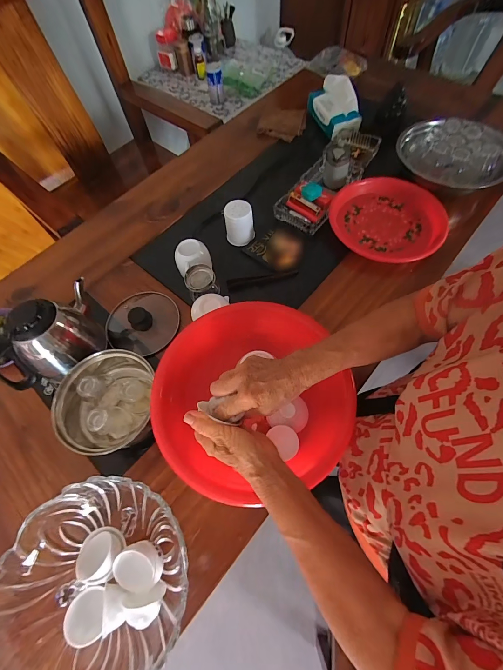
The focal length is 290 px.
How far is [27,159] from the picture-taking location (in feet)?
3.993

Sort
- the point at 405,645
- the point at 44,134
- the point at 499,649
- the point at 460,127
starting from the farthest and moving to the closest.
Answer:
the point at 44,134 > the point at 460,127 > the point at 405,645 > the point at 499,649

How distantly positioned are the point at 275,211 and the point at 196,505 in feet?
2.110

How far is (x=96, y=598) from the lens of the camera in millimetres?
380

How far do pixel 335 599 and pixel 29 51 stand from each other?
1.553 metres

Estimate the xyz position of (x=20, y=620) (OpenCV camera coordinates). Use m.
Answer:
(-0.283, 0.351, 0.356)

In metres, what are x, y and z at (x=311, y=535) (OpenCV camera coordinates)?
(0.059, 0.196, 0.283)

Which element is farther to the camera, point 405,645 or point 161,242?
point 161,242

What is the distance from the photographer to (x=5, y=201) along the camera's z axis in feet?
4.149

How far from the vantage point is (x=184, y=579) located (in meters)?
0.361

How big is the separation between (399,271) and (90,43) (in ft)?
4.554

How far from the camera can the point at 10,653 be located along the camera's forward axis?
33.9 cm

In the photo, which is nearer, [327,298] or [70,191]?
[327,298]

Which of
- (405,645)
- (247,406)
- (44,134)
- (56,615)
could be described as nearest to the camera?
(405,645)

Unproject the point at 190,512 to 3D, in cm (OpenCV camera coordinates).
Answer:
(-9.7, 28.2, 46.0)

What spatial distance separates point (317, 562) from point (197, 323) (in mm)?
358

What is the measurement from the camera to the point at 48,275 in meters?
0.671

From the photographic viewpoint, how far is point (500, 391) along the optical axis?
0.706 feet

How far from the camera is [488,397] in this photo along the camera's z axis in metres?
0.224

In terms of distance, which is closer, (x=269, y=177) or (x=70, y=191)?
(x=269, y=177)

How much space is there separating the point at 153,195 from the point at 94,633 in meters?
0.891

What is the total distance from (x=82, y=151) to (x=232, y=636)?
6.072 feet

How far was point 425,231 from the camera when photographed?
0.672 meters
